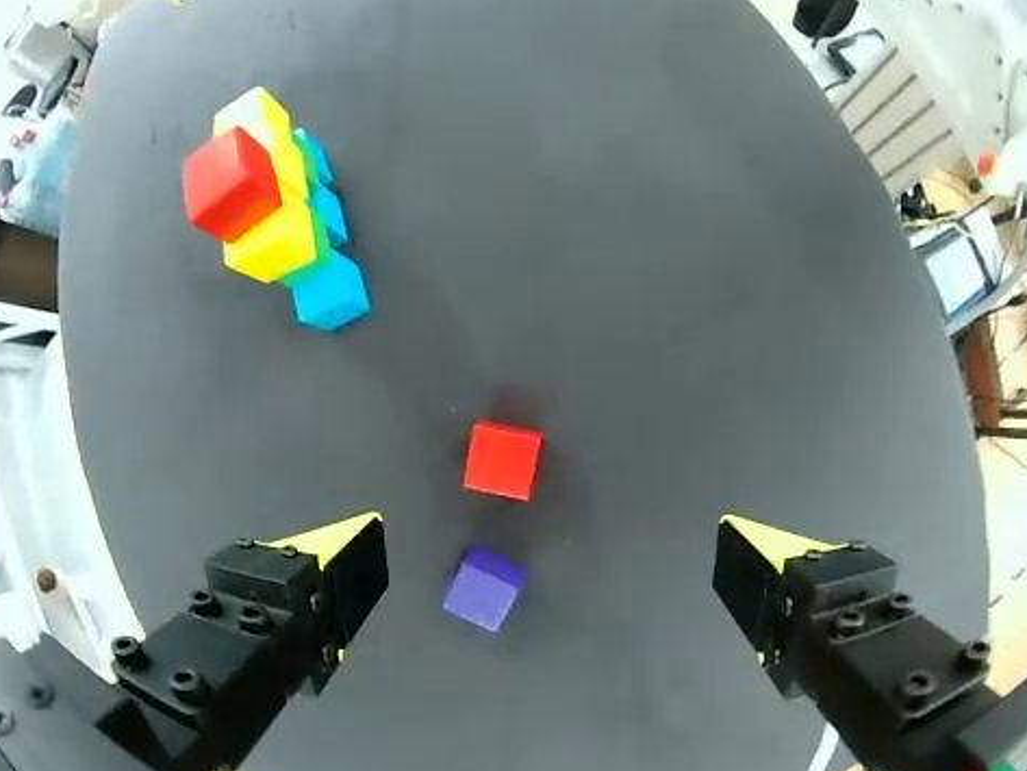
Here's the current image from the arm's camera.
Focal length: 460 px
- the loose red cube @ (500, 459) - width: 0.03 metres
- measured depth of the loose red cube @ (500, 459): 0.20 metres
